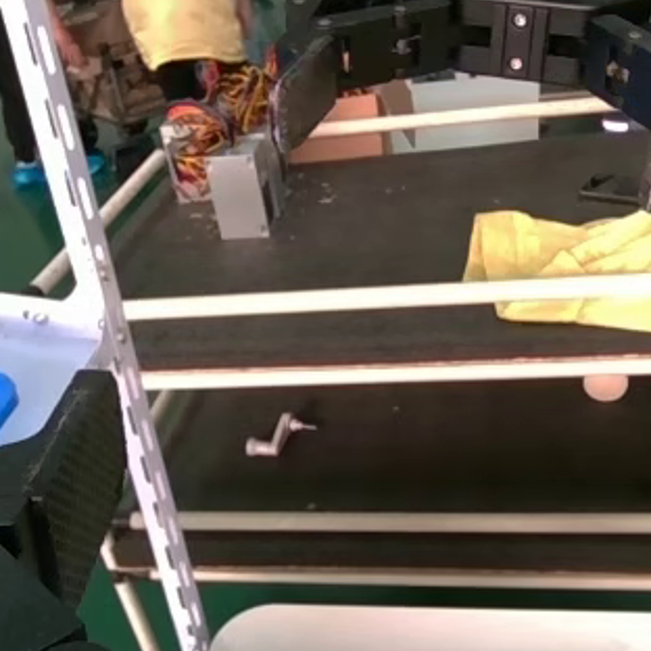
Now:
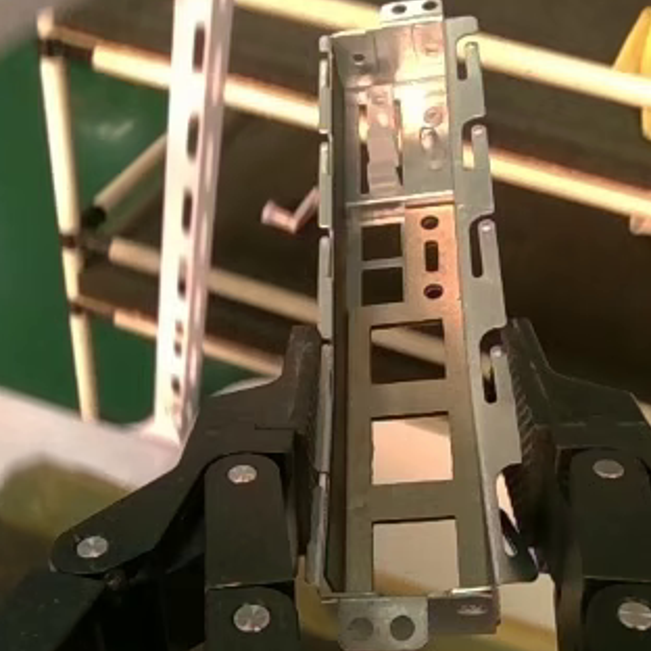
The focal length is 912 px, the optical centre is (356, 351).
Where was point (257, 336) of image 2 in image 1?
[263, 551]
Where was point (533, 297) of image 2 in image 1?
[478, 448]
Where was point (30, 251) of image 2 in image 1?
hidden
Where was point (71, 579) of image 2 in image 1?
on the gripper
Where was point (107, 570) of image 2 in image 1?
on the gripper
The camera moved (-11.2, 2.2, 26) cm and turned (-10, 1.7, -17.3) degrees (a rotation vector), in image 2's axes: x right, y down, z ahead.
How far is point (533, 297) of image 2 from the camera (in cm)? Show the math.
In image 1: (478, 448)
Lens distortion: small
Without the rotation = (478, 448) rotated by (10, -1.7, 17.3) degrees = (440, 318)
Disparity in x = 440 - 533 = -93 px
Pixels from centre = 440 - 356 = 84 px
Depth = (focal length * move right - pixels from centre * move ahead) / disparity = (912 * (-11.2) - 84 * 26) / (-93) = (-10214.4 - 2184) / (-93) = -12398.4 / (-93) = 133.3 cm
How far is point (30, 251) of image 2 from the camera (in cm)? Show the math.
In image 1: hidden, so can't triangulate
Depth by eye ~ 188.5 cm
